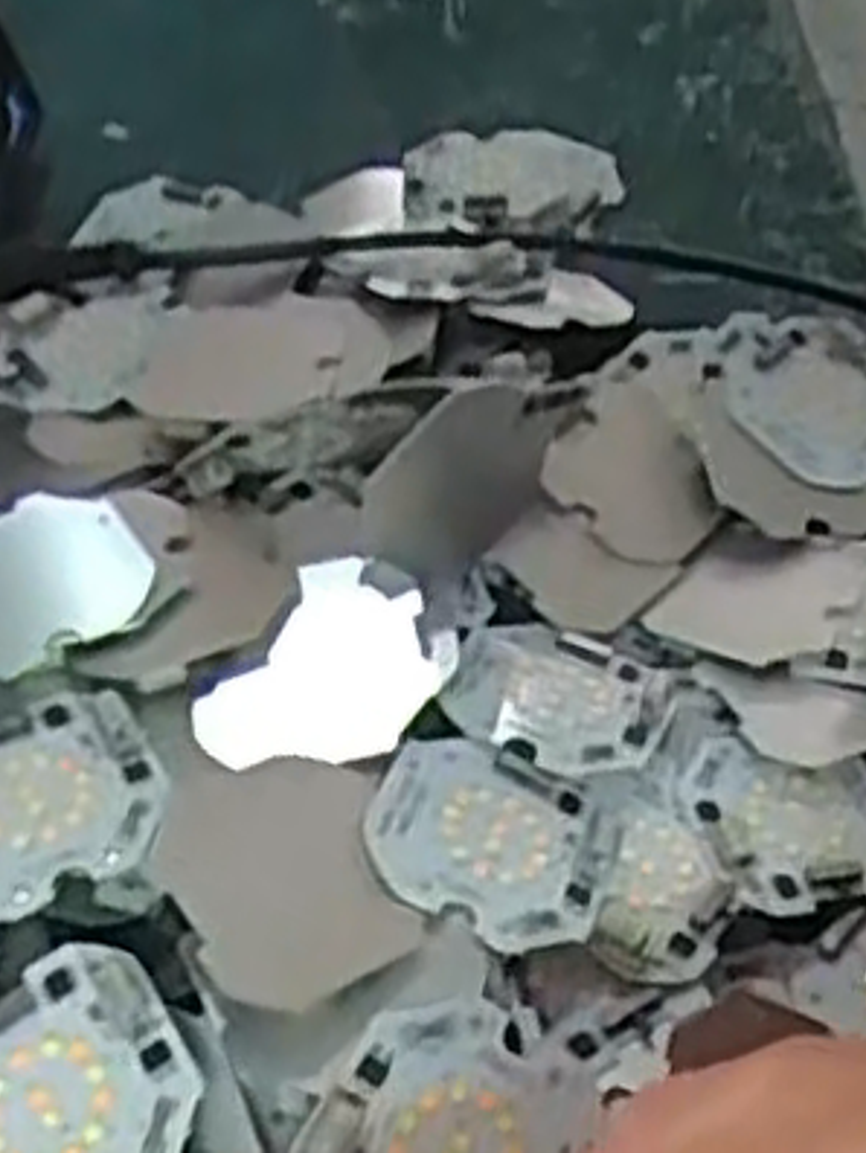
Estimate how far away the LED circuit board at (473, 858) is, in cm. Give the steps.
Edges: (374, 793), (598, 908)
Actual size ≈ 4.8 cm
Size in pixels = √((598 − 374)² + (908 − 793)²) = 252 px
Focal length ≈ 1740 px
Distance = focal length × actual size / size in pixels = 1740 × 4.8 / 252 = 33.1 cm
